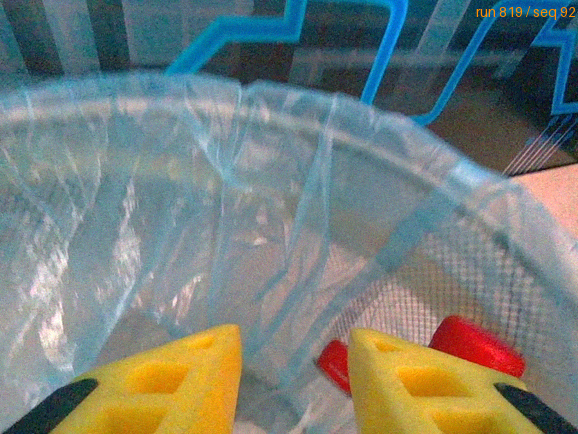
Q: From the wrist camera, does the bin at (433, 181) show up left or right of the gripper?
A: With respect to the fingers, the bin at (433, 181) is located on the right.
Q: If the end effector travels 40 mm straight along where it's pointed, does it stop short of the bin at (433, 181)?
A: yes
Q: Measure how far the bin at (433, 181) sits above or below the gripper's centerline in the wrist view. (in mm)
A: To bring the jaws onto the bin at (433, 181) vertically in the wrist view, the gripper should travel 25 mm up.
